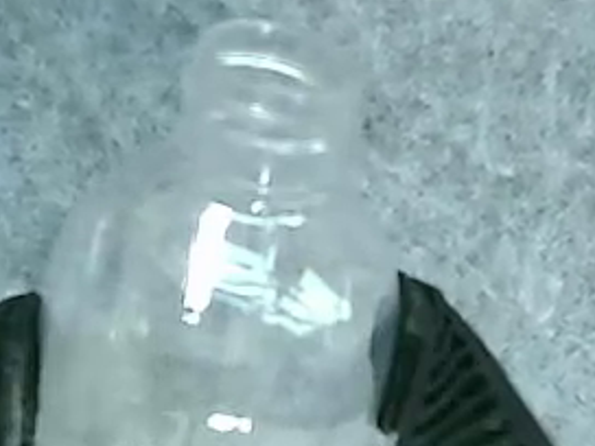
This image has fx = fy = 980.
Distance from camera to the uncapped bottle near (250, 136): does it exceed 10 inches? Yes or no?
No
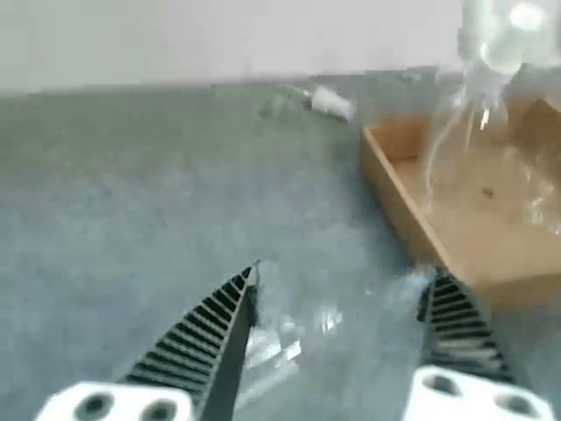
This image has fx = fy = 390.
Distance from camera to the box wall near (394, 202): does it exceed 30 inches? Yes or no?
No
